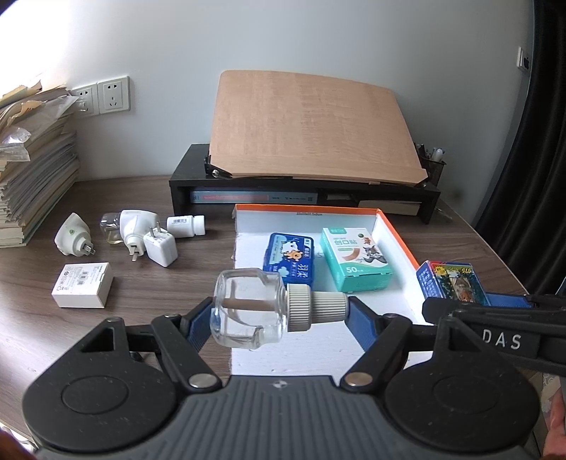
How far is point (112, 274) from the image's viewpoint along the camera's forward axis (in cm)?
29.2

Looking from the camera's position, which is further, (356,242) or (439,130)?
(439,130)

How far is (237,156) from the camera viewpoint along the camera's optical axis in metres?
0.372

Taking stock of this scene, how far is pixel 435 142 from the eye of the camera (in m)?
0.589

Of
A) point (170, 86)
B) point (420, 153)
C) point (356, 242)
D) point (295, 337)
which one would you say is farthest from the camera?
point (420, 153)

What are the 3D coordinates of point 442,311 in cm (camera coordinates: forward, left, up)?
(13.7, -9.8, -4.3)

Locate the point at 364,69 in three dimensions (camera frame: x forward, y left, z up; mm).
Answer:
(470, -181, 379)

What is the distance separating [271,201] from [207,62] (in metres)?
0.324

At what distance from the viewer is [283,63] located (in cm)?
45.3

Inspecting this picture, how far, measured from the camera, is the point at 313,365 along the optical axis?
235 millimetres

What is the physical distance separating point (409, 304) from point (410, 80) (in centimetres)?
51.6

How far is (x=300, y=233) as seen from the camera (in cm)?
40.0

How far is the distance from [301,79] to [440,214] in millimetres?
419

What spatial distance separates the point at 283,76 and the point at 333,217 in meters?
0.310

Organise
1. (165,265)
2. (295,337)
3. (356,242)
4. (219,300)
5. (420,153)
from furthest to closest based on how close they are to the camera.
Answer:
(420,153) → (356,242) → (165,265) → (295,337) → (219,300)

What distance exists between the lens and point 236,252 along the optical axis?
0.358 m

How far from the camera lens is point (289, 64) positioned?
1.500ft

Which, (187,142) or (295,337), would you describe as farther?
(187,142)

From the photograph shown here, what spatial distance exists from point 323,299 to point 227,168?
28.1 cm

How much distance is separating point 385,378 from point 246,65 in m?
0.563

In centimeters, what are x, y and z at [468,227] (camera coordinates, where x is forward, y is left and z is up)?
(48.7, -41.8, 3.2)

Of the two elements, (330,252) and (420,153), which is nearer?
(330,252)

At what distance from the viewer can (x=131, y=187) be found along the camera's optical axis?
495 mm
